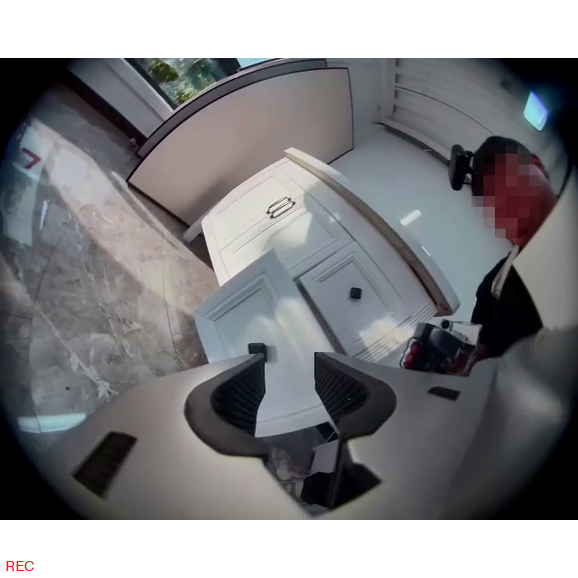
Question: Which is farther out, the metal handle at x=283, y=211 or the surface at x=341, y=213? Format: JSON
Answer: {"value": "metal handle at x=283, y=211"}

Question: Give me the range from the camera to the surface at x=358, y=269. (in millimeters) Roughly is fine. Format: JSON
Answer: {"value_mm": 388}

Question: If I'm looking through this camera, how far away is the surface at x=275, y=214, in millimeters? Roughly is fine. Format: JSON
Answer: {"value_mm": 519}

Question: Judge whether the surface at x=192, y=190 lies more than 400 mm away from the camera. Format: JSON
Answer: {"value": true}

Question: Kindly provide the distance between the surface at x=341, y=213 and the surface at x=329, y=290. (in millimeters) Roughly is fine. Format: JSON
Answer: {"value_mm": 290}

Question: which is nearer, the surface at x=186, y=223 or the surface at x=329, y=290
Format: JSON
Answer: {"value": "surface at x=329, y=290"}

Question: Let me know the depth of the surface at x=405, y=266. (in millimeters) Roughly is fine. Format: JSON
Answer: {"value_mm": 342}

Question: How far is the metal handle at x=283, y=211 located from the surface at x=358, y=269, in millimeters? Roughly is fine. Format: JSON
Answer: {"value_mm": 366}

